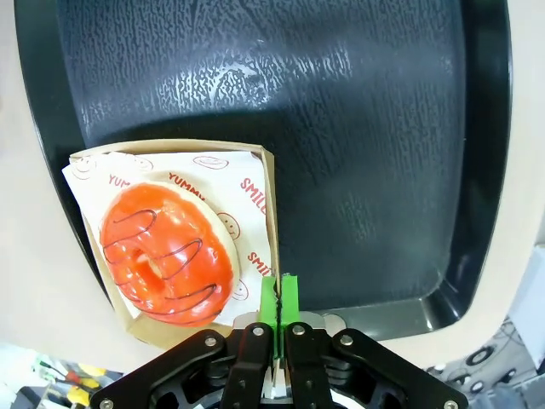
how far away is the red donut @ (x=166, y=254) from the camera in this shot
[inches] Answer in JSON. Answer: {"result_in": 5.9}
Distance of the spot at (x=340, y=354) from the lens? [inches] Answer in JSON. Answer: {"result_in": 3.6}
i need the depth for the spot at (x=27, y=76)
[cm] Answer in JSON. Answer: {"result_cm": 13.7}
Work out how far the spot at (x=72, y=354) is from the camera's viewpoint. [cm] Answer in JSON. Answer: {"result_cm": 33.5}
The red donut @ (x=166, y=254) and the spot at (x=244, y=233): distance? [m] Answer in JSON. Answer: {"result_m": 0.042}
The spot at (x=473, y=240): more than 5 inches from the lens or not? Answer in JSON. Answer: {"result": true}
